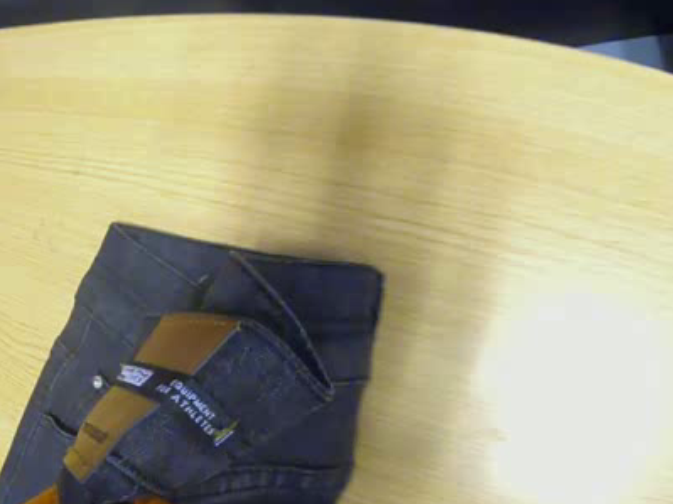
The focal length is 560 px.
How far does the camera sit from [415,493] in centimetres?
24.4

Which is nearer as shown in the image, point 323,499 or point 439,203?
point 323,499

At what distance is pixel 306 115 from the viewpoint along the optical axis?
0.295 metres

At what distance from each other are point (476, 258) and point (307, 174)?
102 millimetres

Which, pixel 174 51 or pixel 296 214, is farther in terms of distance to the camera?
pixel 174 51

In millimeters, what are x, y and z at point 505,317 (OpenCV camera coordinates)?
(86, 34, 256)

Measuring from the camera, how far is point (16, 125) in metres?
0.335

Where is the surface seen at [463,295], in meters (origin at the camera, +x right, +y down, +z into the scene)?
(0.064, 0.023, 0.262)

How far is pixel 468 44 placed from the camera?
287 mm

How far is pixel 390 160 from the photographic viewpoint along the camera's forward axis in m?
0.282

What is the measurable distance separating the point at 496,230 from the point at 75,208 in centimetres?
25.2

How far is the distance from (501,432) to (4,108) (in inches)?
16.27

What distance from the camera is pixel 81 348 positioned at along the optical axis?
0.281 meters

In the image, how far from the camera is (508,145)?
0.273 m

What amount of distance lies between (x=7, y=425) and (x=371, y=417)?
0.235 m

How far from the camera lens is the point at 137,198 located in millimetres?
302

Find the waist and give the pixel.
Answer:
[233,354]

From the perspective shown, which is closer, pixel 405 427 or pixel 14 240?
pixel 405 427
